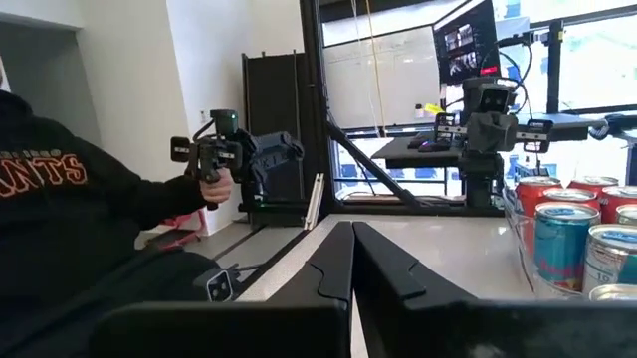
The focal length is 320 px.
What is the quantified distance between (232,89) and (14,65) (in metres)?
2.020

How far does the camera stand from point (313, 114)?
0.841 metres

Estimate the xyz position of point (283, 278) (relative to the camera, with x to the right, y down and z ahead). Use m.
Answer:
(-0.068, 0.166, 0.538)

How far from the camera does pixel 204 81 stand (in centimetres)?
330.3

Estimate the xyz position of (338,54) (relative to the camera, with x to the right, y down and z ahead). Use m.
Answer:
(0.179, -1.512, 3.878)

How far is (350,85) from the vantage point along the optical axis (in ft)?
12.604

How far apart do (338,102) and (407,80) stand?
0.891m

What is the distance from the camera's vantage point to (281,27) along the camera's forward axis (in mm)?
3712

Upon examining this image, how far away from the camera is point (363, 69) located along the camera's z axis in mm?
3720

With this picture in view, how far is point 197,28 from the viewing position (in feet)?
10.620

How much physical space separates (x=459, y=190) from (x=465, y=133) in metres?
0.272

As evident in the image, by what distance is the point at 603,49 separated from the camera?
8.787ft

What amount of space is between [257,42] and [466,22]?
115.83 inches

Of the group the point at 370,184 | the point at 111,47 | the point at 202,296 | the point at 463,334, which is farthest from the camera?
the point at 111,47

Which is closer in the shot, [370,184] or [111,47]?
[370,184]

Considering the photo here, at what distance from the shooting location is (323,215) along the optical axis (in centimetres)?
85.5
